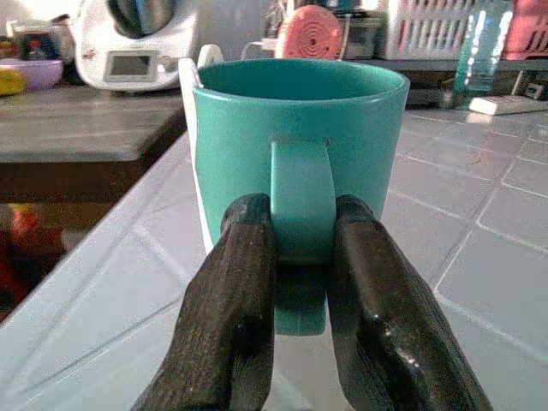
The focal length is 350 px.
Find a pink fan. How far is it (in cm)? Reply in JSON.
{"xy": [310, 32], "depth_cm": 67.5}
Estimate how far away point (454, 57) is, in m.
0.736
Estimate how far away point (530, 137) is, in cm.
50.8
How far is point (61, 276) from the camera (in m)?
0.219
